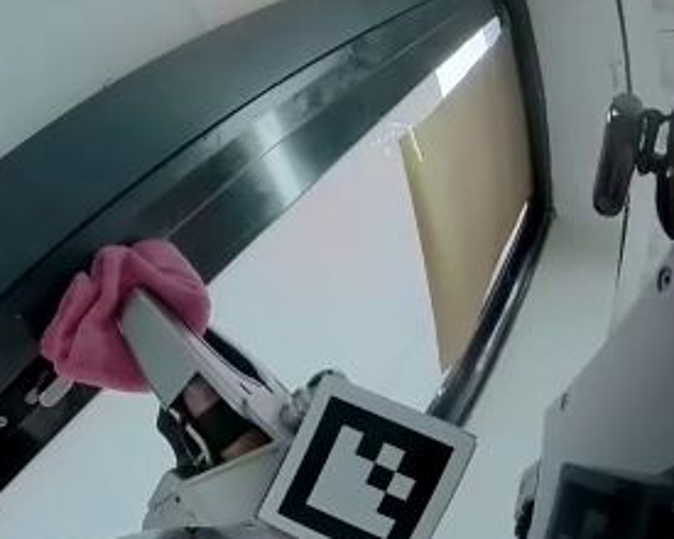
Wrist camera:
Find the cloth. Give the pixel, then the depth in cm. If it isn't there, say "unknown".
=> (123, 309), 19.8cm
